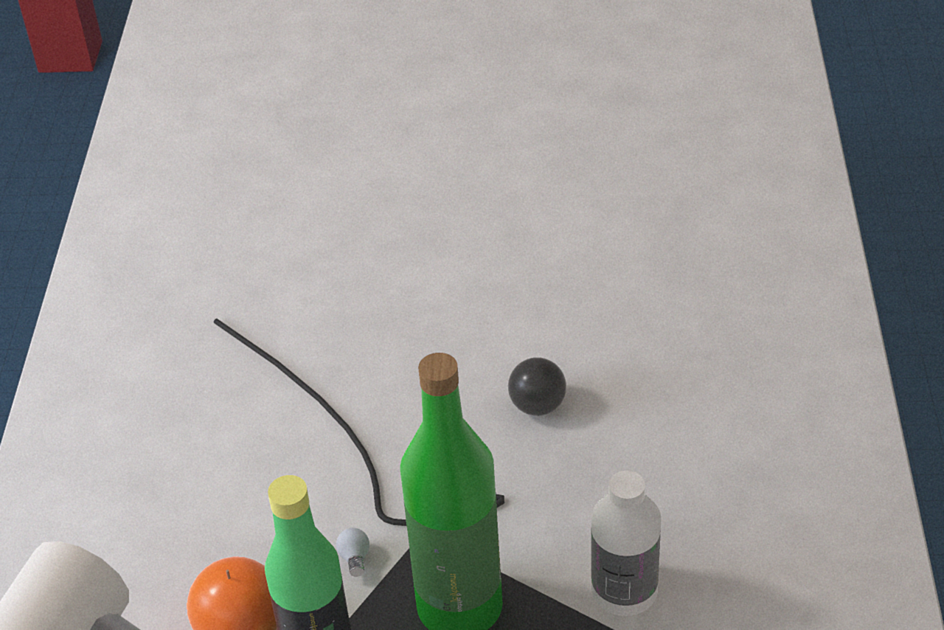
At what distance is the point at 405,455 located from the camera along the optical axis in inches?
53.34

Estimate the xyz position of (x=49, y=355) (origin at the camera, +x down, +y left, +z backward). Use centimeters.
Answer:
(4.1, 43.6, -174.0)

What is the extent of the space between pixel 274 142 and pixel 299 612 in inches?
30.29

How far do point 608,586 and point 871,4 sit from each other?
222.2 centimetres

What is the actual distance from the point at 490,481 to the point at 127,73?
96.3cm

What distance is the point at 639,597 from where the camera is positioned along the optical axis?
1.457 meters

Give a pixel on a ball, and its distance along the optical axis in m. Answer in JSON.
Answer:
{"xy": [537, 386], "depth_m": 1.606}

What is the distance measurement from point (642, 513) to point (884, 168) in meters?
1.775

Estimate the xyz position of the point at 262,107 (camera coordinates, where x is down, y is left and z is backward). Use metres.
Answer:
(-0.249, 0.251, -2.025)

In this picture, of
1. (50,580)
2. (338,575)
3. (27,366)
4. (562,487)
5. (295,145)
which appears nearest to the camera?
(50,580)

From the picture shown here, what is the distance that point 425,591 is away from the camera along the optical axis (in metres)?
1.431

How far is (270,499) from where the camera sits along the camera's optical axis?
128.7 centimetres

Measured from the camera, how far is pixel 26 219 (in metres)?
3.033

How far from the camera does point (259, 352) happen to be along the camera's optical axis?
1720 mm

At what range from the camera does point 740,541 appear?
152.3cm

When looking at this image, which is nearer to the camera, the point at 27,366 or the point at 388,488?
the point at 388,488

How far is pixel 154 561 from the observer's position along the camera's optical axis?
5.053ft

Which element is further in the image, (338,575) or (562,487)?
(562,487)
